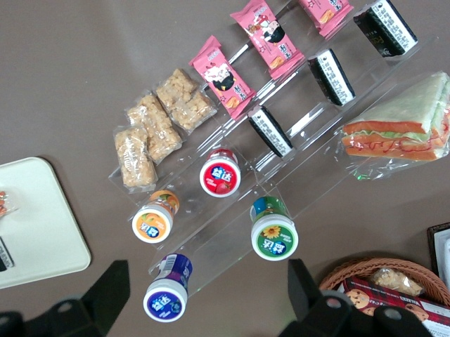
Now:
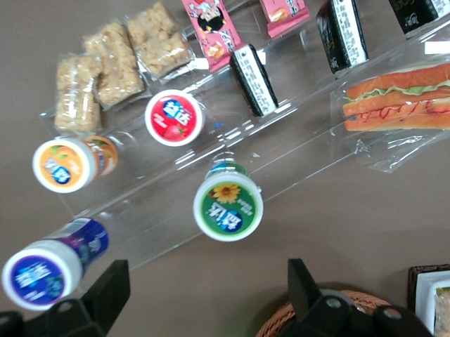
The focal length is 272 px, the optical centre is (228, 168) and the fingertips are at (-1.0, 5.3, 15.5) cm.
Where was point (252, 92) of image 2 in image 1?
[271, 141]
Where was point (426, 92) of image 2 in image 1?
[396, 138]
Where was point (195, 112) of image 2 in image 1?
[234, 171]
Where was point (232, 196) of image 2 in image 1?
[276, 233]
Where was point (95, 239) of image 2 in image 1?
[185, 268]
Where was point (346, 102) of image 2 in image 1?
[344, 135]
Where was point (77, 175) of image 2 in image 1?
[163, 229]
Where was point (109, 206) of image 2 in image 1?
[185, 242]
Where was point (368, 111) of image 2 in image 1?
[361, 144]
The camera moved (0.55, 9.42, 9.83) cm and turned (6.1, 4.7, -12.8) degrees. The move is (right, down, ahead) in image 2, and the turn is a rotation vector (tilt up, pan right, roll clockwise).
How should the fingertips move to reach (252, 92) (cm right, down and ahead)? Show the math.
In image 1: (271, 141)
Lens distortion: small
With the camera's turn undone = (271, 141) rotated by (-6.1, -4.7, 12.8) degrees = (250, 178)
Shift in y = 178 - 92 = 86 px
Pixels from centre = 178 - 168 = 10 px
Depth = (focal length * move down - pixels from centre * move ahead) / shift = (272 * 9.42 - 10 * 9.83) / 86 = (2562.24 - 98.3) / 86 = 2463.94 / 86 = 28.7 cm
Right of the camera = (x - centre x) * depth / focal length = (252 - 228) * 28.7 / 272 = 2.5 cm
Down from the camera = (y - centre y) * depth / focal length = (92 - 168) * 28.7 / 272 = -8.0 cm
Offset = (right, down, depth) - fingertips = (2.5, -8.0, 28.7) - (-1.0, 5.3, 15.5) = (3.5, -13.3, 13.2) cm
Between the fingers? no
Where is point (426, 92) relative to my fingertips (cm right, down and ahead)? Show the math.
In image 1: (396, 138)
Lens distortion: small
With the camera's turn undone = (396, 138) rotated by (-6.1, -4.7, 12.8) degrees = (366, 201)
Shift in y = 201 - 92 = 109 px
Pixels from centre = 201 - 168 = 33 px
Depth = (focal length * move down - pixels from centre * move ahead) / shift = (272 * 9.42 - 33 * 9.83) / 109 = (2562.24 - 324.39) / 109 = 2237.85 / 109 = 20.5 cm
Right of the camera ~ 15.1 cm
Down from the camera ~ -5.9 cm
Offset = (right, down, depth) - fingertips = (15.1, -5.9, 20.5) - (-1.0, 5.3, 15.5) = (16.1, -11.2, 5.0) cm
Between the fingers? no
